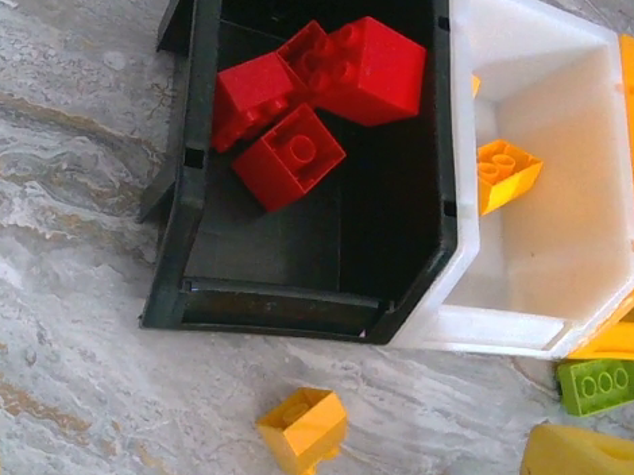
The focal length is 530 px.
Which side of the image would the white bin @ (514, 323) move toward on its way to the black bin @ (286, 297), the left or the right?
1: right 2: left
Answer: 2: left
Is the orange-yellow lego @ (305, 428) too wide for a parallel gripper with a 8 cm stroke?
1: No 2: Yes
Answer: 1: No
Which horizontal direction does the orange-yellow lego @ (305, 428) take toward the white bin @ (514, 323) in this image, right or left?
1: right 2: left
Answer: 1: right
